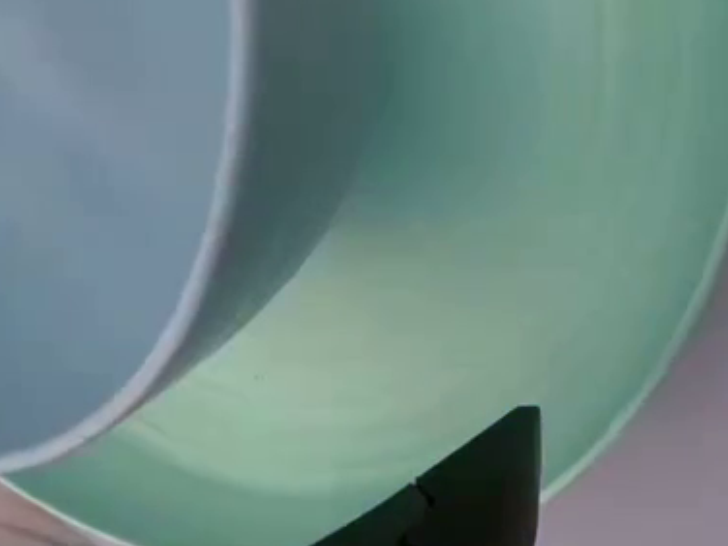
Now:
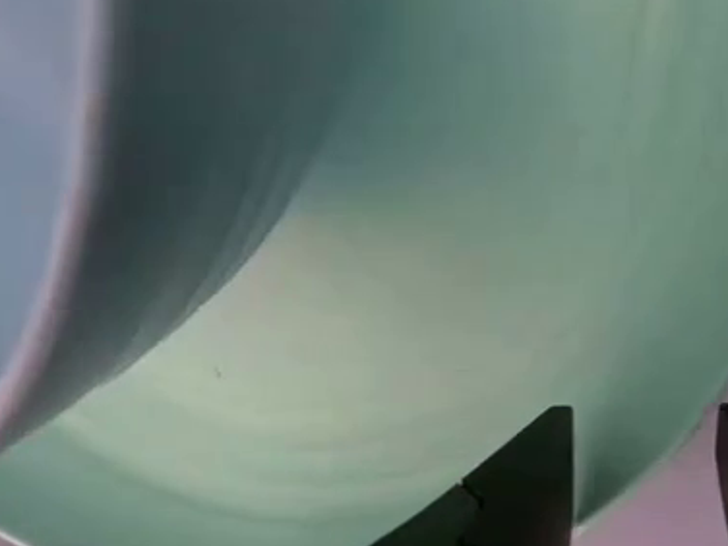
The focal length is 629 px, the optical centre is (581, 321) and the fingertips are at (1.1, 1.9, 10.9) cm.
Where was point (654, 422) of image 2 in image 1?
[612, 394]
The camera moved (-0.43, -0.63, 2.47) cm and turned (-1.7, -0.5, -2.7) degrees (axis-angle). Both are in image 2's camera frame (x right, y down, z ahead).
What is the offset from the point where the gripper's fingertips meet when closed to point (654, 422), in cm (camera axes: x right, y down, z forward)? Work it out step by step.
Same point in image 1: (612, 394)
Lens distortion: small
With the camera's turn undone = (612, 394) rotated by (1.7, 0.5, 2.7) degrees = (614, 377)
Disparity in y = 377 - 422 = -45 px
Pixels from centre = 377 - 321 = 56 px
Depth = (focal length * move down - pixels from centre * move ahead) / disparity = (629 * (-0.63) - 56 * 2.47) / (-45) = (-396.27 - 138.32) / (-45) = -534.59 / (-45) = 11.9 cm
Right of the camera = (x - centre x) * depth / focal length = (654 - 581) * 11.9 / 629 = 1.4 cm
Down from the camera = (y - centre y) * depth / focal length = (422 - 321) * 11.9 / 629 = 1.9 cm
Offset = (right, down, depth) - fingertips = (1.4, 1.9, 11.9) - (1.1, 1.9, 10.9) = (0.3, 0.0, 1.0) cm
Between the fingers? maybe
